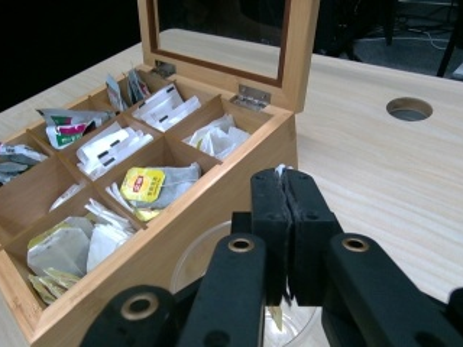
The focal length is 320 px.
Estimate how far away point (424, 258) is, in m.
0.234
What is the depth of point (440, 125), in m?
0.340
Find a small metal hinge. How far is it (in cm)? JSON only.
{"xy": [252, 97], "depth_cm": 29.2}
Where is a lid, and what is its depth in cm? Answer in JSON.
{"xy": [235, 44], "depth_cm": 30.0}
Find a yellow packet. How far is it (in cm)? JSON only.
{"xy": [143, 180], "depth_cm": 24.8}
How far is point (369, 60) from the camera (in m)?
1.752
